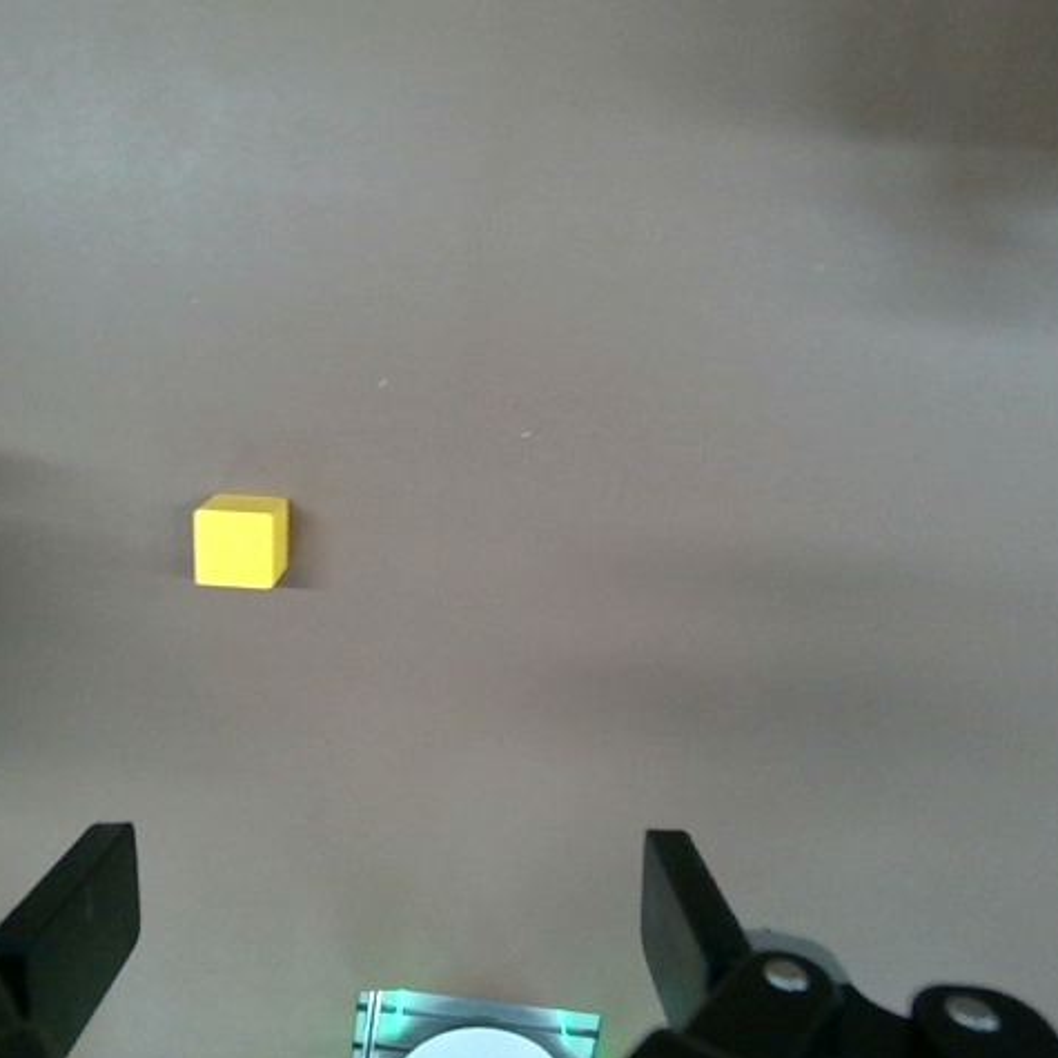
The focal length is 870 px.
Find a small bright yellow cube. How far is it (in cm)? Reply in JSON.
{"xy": [239, 529], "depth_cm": 54.0}
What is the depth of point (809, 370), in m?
0.555
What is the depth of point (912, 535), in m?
0.581
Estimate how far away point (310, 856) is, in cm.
65.7
